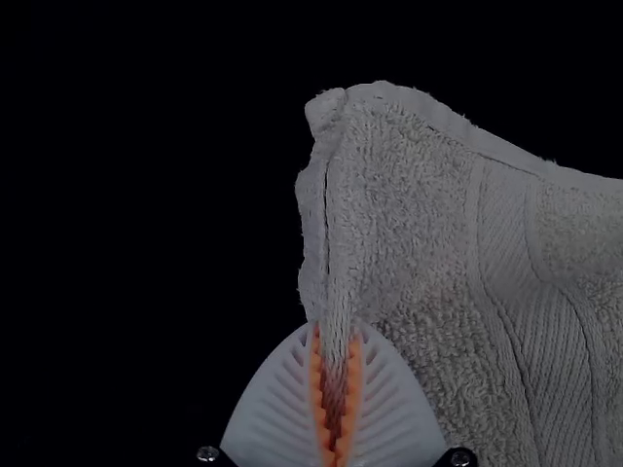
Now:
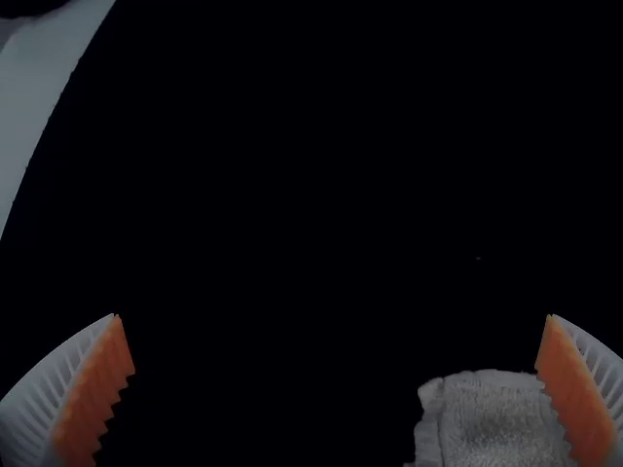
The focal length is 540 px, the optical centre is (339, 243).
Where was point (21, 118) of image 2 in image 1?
out of view
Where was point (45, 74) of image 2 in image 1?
out of view
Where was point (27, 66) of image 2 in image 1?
out of view
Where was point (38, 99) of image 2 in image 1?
out of view
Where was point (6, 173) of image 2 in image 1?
out of view
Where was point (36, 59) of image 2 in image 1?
out of view
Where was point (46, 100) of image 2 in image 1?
out of view
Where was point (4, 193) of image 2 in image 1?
out of view
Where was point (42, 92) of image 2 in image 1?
out of view
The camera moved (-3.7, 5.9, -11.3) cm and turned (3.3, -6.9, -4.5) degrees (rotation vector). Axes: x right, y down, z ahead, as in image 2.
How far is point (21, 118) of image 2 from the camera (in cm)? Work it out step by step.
Same point in image 1: out of view, so can't triangulate
Depth by eye ~ 42.4 cm
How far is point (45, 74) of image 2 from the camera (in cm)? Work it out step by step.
Same point in image 1: out of view, so can't triangulate
Depth by eye ~ 46.4 cm
